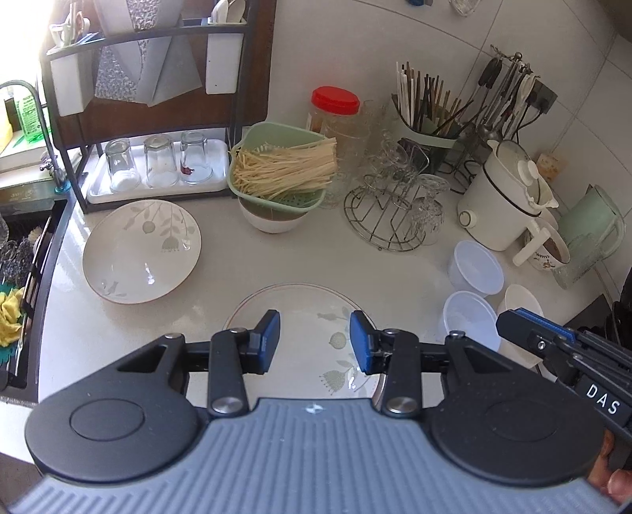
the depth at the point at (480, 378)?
Around 6.5 cm.
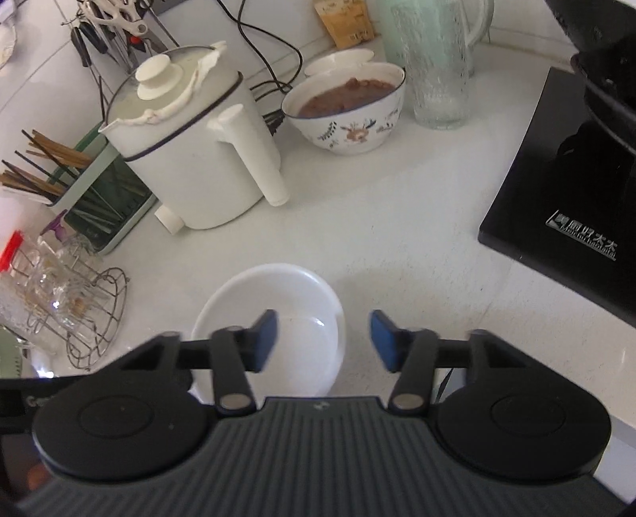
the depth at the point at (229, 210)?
Around 30.5 cm.
